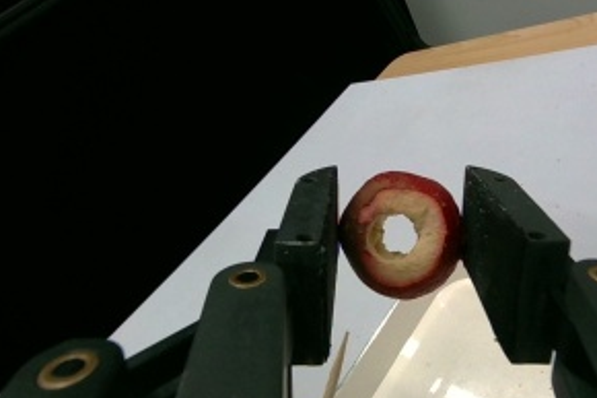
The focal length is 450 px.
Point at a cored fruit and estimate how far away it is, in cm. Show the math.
Location: (402, 273)
Opposite edges: (400, 172), (400, 297)
Apparent size = 297 - 172 = 125 px
Real size ≈ 2.4 cm
Depth = focal length · real size / apparent size = 450 · 2.4 / 125 = 8.6 cm
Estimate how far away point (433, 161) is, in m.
0.371
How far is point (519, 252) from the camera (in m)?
0.072
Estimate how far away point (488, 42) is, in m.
0.522
